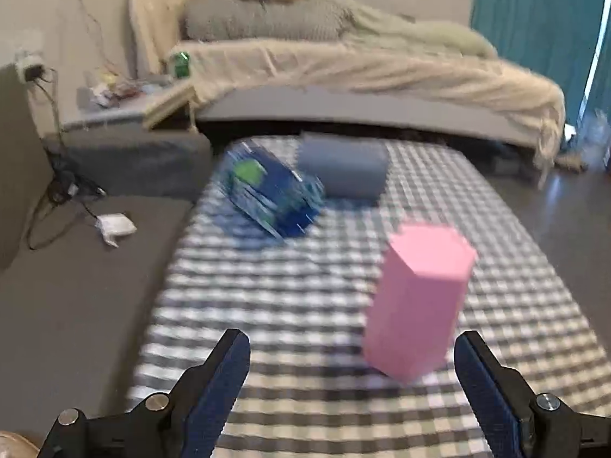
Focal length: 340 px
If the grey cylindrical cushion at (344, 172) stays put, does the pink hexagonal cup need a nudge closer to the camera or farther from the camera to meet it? Farther
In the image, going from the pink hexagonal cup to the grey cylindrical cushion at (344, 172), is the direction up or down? Up
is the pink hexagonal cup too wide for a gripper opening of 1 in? Yes
